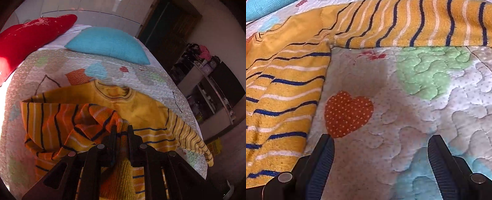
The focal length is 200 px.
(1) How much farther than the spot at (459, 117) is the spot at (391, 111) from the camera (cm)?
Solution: 2.8 centimeters.
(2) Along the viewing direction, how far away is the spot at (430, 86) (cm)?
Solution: 18.6 centimeters.
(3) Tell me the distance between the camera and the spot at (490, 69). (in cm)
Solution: 17.1 centimeters.
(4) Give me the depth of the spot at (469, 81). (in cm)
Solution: 17.3 centimeters.
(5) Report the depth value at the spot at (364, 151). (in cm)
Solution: 16.7 centimeters.
